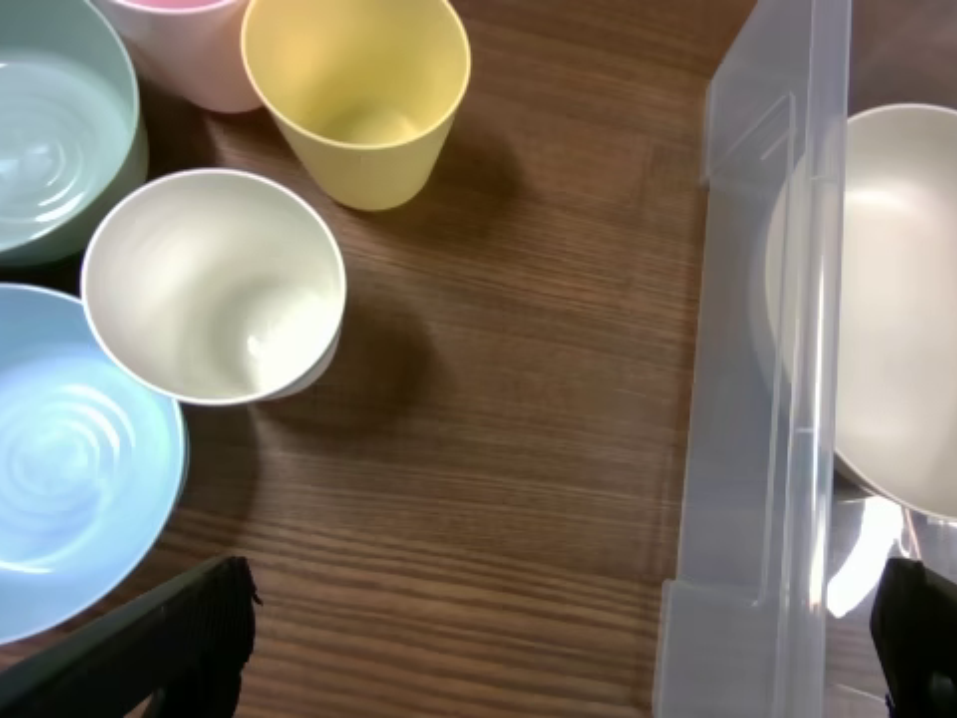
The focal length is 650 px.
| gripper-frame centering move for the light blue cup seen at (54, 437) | 8.0 inches left, 2.6 inches down |
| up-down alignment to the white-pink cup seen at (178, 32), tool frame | 3.0 inches up |
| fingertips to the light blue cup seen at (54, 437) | 10.1 inches |
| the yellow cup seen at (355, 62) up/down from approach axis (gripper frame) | 2.6 inches up |
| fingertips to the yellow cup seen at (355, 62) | 10.3 inches |
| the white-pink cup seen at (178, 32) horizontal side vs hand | left |
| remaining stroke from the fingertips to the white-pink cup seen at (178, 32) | 7.2 inches |
